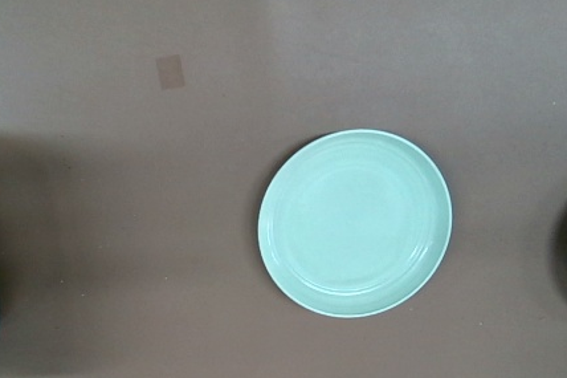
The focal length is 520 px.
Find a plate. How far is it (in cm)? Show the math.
Location: (357, 211)
Endpoints: (258, 223), (451, 223)
Size in the image = 451 - 258 = 193 px
True size ≈ 20.0 cm
Depth = focal length · true size / size in the image = 520 · 20.0 / 193 = 53.9 cm
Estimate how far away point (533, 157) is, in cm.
52.8
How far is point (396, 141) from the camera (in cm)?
50.6
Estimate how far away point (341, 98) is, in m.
0.509
